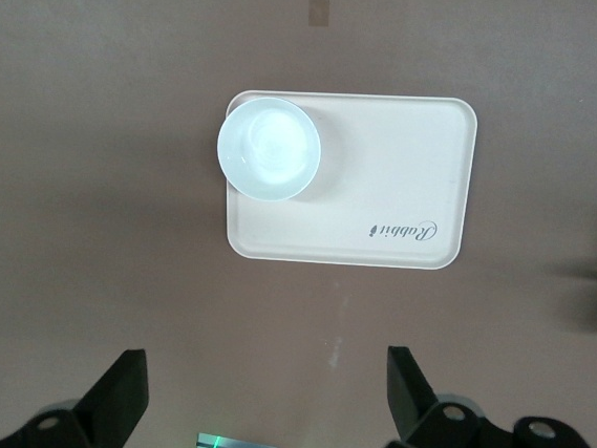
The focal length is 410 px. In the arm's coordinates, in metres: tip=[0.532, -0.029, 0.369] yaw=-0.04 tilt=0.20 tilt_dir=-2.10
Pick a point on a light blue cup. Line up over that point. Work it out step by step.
Light blue cup: pixel (269, 150)
Where the gripper would land: (312, 181)
Offset right in the image ~ -0.055 m
Offset up in the image ~ 0.032 m
Image right, in the arm's axes = (cos(yaw), sin(yaw)) = (cos(-0.04), sin(-0.04)) = (0.999, -0.040)
Image up, in the arm's axes = (-sin(yaw), cos(yaw)) = (0.040, 0.999)
Move = offset right * image right + offset up * image up = -0.055 * (0.999, -0.040) + 0.032 * (0.040, 0.999) = (-0.054, 0.034) m
New position = tip + move = (0.532, -0.029) + (-0.054, 0.034) = (0.478, 0.005) m
Length of the move = sqrt((-0.054)**2 + 0.034**2) = 0.064 m
Lined up already (within 0.02 m)? 0.064 >= 0.02, so no
